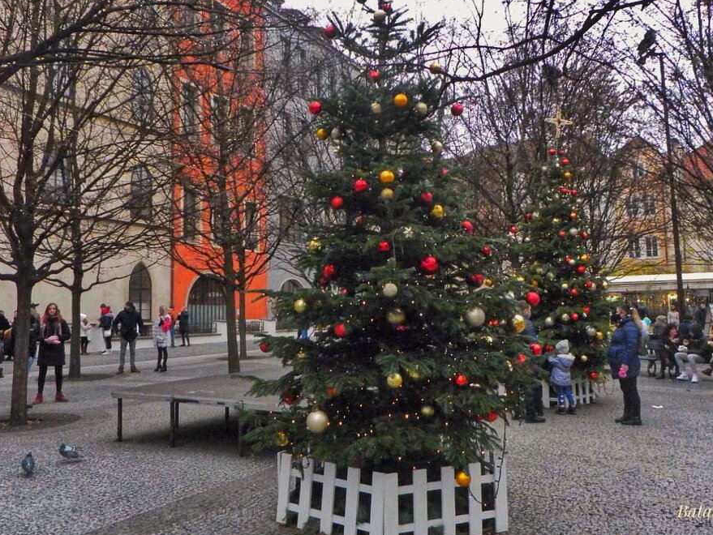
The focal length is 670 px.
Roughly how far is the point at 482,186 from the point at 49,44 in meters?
13.5

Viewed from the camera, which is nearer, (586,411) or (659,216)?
(586,411)

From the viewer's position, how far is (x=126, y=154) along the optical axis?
10431mm

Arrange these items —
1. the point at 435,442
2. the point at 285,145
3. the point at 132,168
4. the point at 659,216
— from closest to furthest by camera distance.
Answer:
1. the point at 435,442
2. the point at 132,168
3. the point at 285,145
4. the point at 659,216

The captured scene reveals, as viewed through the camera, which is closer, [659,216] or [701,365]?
[701,365]

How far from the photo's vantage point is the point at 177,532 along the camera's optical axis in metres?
5.44

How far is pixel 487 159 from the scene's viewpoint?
17.0 meters

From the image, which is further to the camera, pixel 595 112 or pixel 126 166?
pixel 595 112

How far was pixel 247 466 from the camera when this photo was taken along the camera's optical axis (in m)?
7.67

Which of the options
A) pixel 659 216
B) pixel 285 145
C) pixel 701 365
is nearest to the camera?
pixel 285 145

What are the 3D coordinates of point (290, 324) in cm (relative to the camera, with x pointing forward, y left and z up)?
(533, 52, -45)

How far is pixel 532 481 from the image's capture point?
22.5 ft

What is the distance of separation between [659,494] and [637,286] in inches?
1204

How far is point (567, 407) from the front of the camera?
11541mm

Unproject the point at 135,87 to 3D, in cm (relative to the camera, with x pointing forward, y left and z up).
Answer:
(1087, 359, 293)

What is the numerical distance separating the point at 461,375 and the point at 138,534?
9.37 ft

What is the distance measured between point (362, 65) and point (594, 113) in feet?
40.8

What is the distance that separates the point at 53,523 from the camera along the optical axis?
18.8 feet

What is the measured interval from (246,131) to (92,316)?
15797mm

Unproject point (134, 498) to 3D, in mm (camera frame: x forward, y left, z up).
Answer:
(6423, 2095, -2182)

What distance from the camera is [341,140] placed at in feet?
19.4

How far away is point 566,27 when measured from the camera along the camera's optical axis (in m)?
6.82

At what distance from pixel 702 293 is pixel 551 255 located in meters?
22.3
